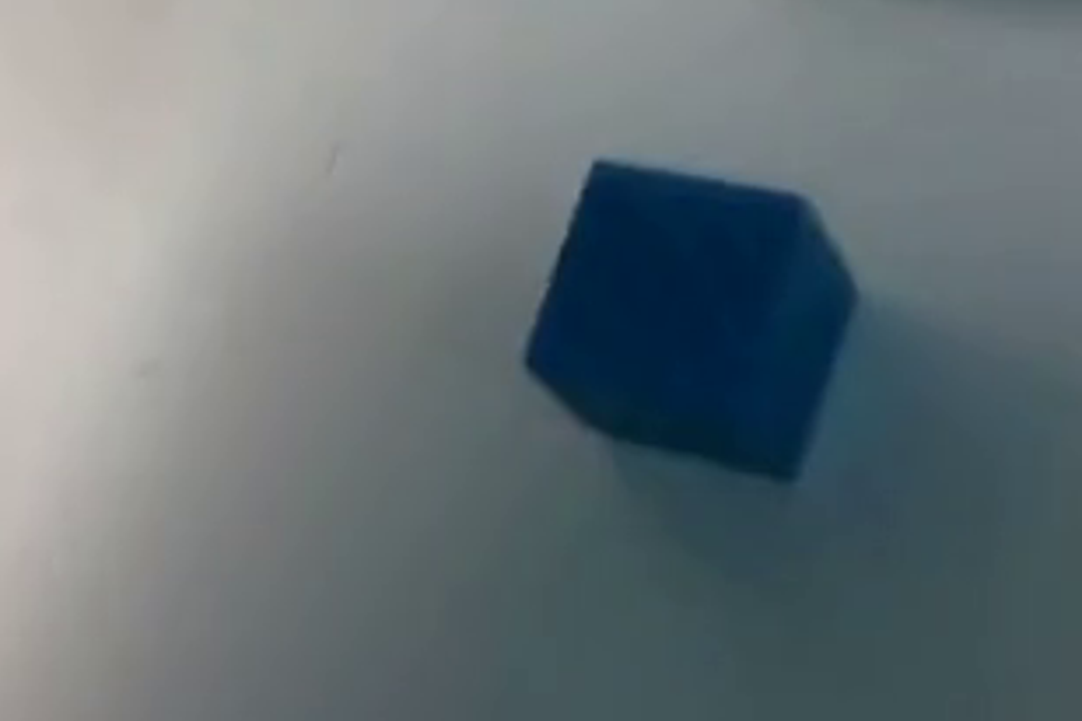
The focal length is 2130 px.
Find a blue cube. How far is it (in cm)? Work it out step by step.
Pixel: (698, 309)
Endpoints: (558, 268), (834, 360)
Apparent size = sqrt((834 - 558)^2 + (360 - 268)^2) = 291 px
Physical size: about 6.5 cm
Depth = focal length * physical size / apparent size = 2130 * 6.5 / 291 = 47.6 cm
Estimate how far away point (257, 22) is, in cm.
57.6
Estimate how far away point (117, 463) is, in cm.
55.0
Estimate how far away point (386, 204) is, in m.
0.541
